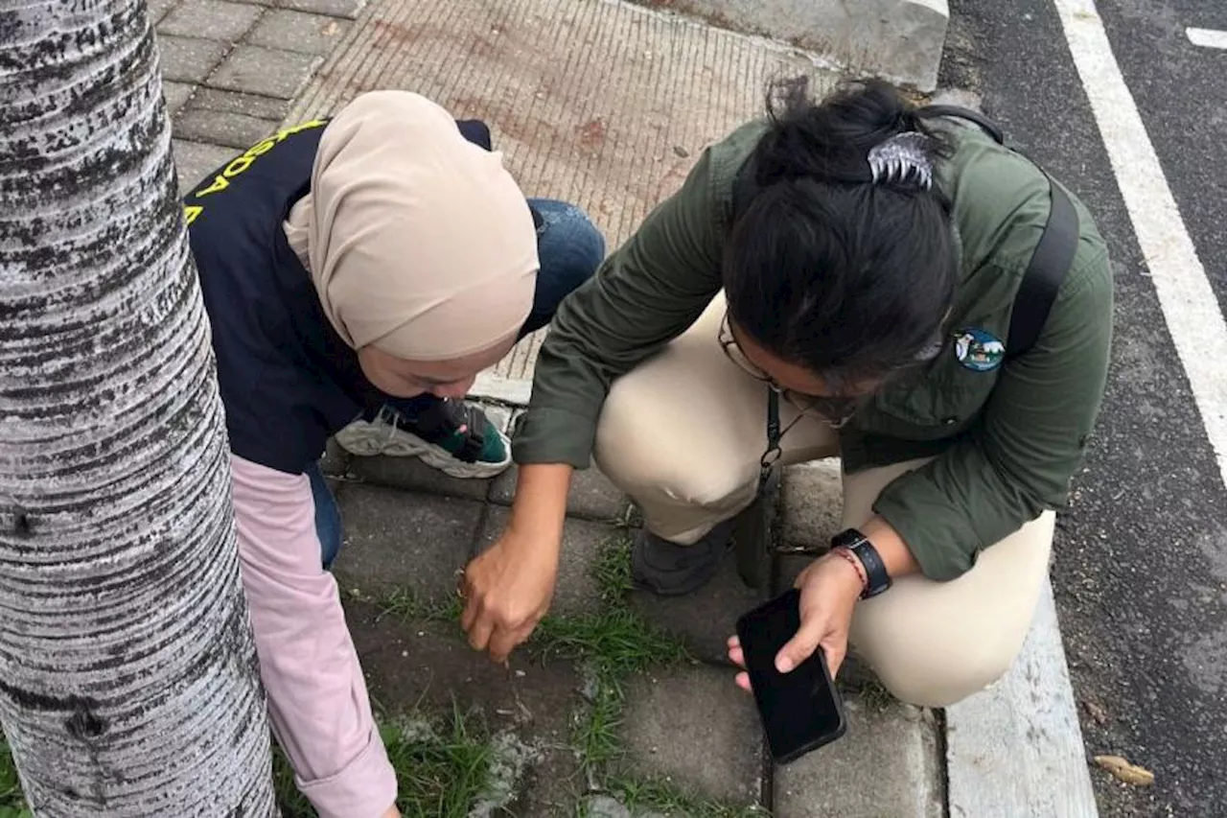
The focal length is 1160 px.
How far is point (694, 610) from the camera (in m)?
2.271
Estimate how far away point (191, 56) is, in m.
3.559
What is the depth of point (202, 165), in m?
3.139
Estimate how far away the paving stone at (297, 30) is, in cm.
374.8
